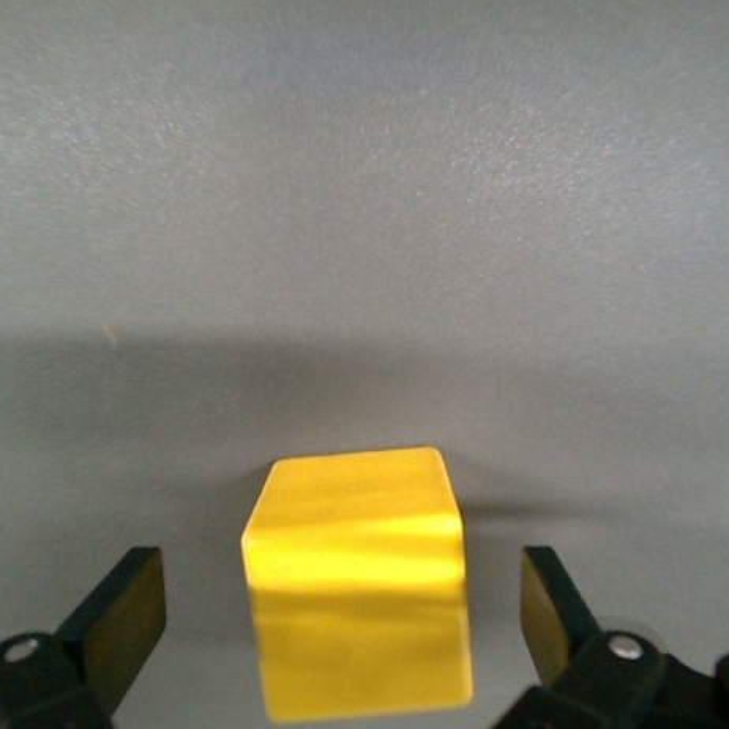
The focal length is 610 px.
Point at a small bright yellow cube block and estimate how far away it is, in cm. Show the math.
Location: (354, 535)
Endpoints: (249, 593), (464, 575)
Apparent span = √((464 − 249)² + (593 − 575)²) = 216 px
True span ≈ 4.7 cm
Distance = focal length × true span / apparent span = 610 × 4.7 / 216 = 13.3 cm
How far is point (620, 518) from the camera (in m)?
0.189
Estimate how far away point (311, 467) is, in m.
0.172
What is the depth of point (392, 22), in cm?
16.6
